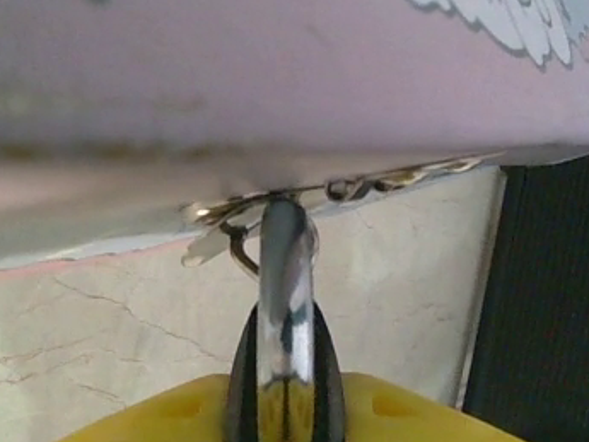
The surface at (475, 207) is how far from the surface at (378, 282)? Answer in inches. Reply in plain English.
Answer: Roughly 5.8 inches.
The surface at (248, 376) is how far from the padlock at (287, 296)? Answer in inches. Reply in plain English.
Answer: Roughly 0.4 inches.
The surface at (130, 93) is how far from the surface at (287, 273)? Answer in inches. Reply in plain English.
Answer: Roughly 1.3 inches.
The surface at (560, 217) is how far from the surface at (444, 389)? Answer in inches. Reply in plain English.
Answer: Roughly 5.6 inches.
